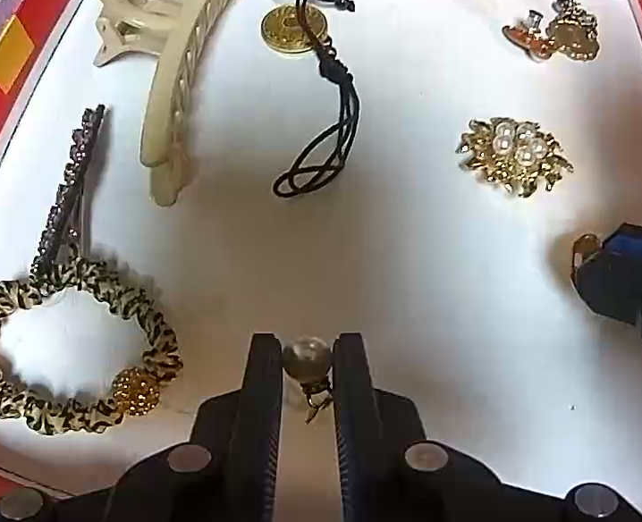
(1) What's the distance to point (309, 476) from the camera position? Tell me briefly.
Solution: Maybe 14.4 centimeters.
(2) What's the distance to point (164, 110) from the camera position? Tell me briefly.
Solution: Maybe 14.7 centimeters.
(3) What's the distance to point (409, 403) from the camera position? Tell me briefly.
Solution: Maybe 10.0 centimeters.
